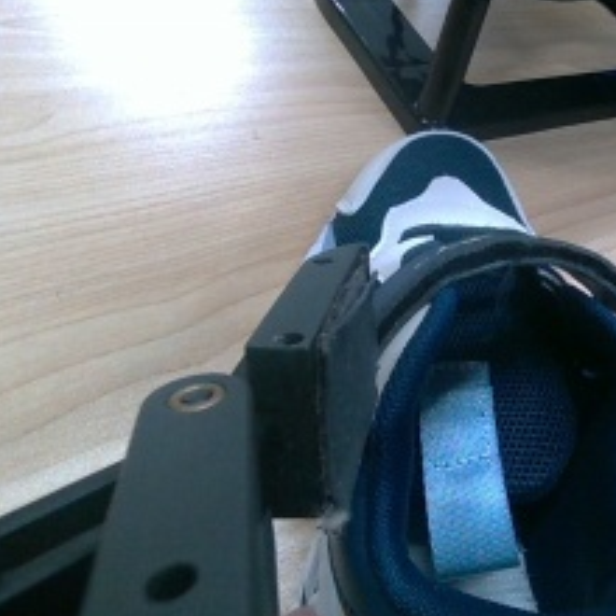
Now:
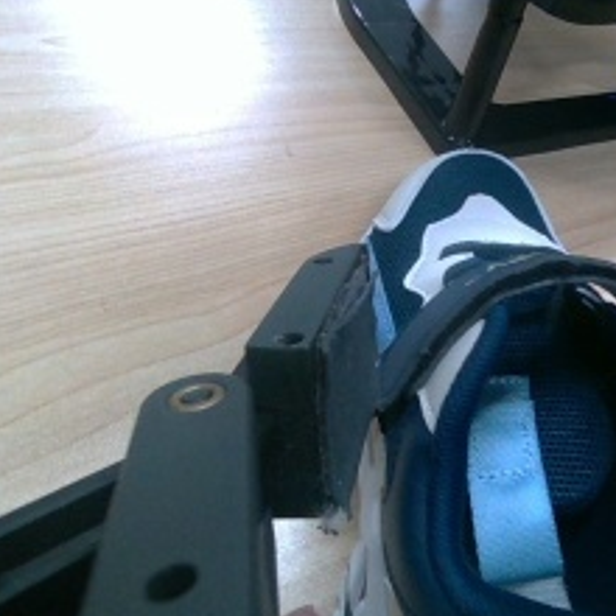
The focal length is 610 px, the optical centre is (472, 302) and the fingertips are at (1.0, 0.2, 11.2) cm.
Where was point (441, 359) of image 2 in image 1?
[387, 345]
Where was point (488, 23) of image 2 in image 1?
[456, 0]
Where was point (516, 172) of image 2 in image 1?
[485, 153]
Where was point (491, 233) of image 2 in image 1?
[456, 216]
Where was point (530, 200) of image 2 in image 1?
[499, 182]
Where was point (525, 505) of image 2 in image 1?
[480, 494]
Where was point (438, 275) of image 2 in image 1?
[395, 259]
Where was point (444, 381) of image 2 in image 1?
[387, 366]
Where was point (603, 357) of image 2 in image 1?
[564, 341]
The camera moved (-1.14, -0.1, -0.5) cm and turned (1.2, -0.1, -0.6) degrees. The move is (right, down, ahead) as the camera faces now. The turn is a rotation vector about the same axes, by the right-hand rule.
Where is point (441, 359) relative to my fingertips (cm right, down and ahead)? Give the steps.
Same point in image 1: (387, 345)
Lens distortion: small
With the camera's turn undone = (387, 345) rotated by (-1.2, 0.1, 0.6) degrees = (387, 357)
Shift in x = 387 - 441 = -54 px
Pixels from centre = 387 - 472 = -85 px
Depth = (focal length * move right - pixels from centre * move ahead) / shift = (610 * (-1.14) - (-85) * (-0.5)) / (-54) = (-695.4 - 42.5) / (-54) = -737.9 / (-54) = 13.7 cm
Right of the camera = (x - centre x) * depth / focal length = (441 - 472) * 13.7 / 610 = -0.7 cm
Down from the camera = (y - centre y) * depth / focal length = (359 - 302) * 13.7 / 610 = 1.3 cm
From the fingertips = (right, down, depth) - fingertips = (-0.7, 1.3, 13.7) - (1.0, 0.2, 11.2) = (-1.7, 1.1, 2.5) cm
Between the fingers? no
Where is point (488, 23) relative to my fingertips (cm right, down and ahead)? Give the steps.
Same point in image 1: (456, 0)
Lens distortion: small
With the camera's turn undone = (456, 0) rotated by (-1.2, 0.1, 0.6) degrees = (460, 16)
Shift in x = 460 - 488 = -28 px
Pixels from centre = 460 - 472 = -12 px
Depth = (focal length * move right - pixels from centre * move ahead) / shift = (610 * (-1.14) - (-12) * (-0.5)) / (-28) = (-695.4 - 6) / (-28) = -701.4 / (-28) = 25.1 cm
Right of the camera = (x - centre x) * depth / focal length = (488 - 472) * 25.1 / 610 = 0.7 cm
Down from the camera = (y - centre y) * depth / focal length = (23 - 302) * 25.1 / 610 = -11.5 cm
From the fingertips = (right, down, depth) - fingertips = (0.7, -11.5, 25.1) - (1.0, 0.2, 11.2) = (-0.3, -11.7, 13.9) cm
Between the fingers? no
